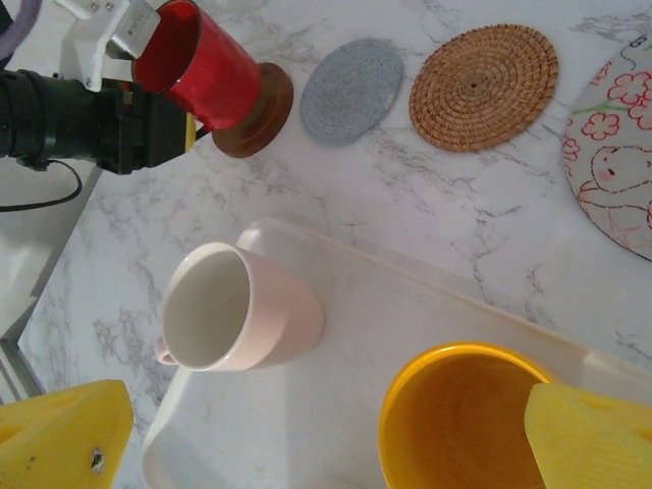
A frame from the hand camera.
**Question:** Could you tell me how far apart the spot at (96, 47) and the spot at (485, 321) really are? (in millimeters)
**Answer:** 323

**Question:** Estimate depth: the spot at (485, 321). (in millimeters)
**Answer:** 256

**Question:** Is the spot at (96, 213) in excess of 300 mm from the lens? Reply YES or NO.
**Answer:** YES

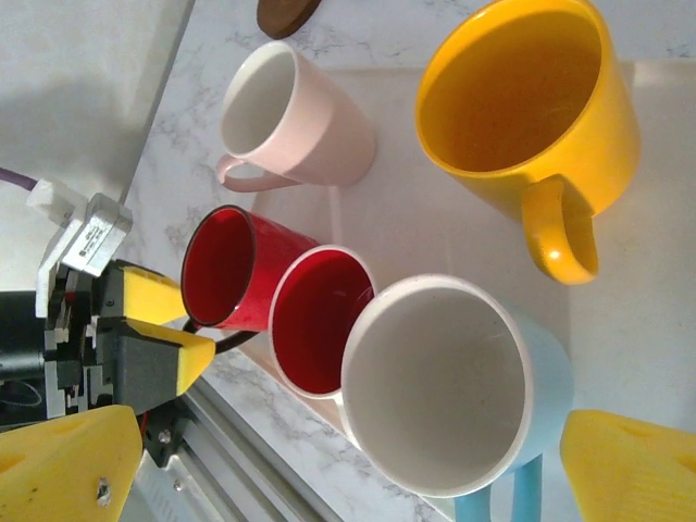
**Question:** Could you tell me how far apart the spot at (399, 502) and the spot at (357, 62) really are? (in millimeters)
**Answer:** 353

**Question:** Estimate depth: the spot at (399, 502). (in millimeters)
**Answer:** 273

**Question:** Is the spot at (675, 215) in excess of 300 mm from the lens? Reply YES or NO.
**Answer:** NO

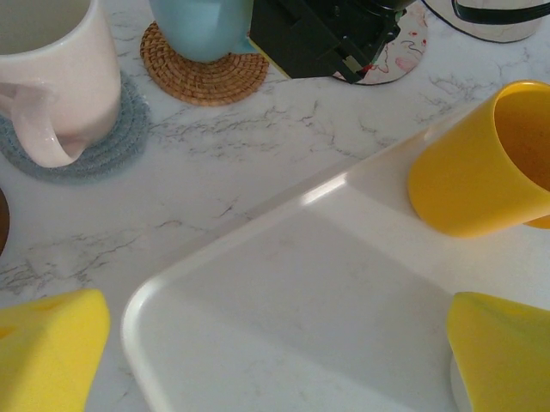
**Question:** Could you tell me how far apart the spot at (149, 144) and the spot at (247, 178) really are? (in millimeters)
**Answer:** 78

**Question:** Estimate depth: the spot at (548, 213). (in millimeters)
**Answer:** 198

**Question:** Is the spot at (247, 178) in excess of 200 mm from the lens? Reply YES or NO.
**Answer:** YES

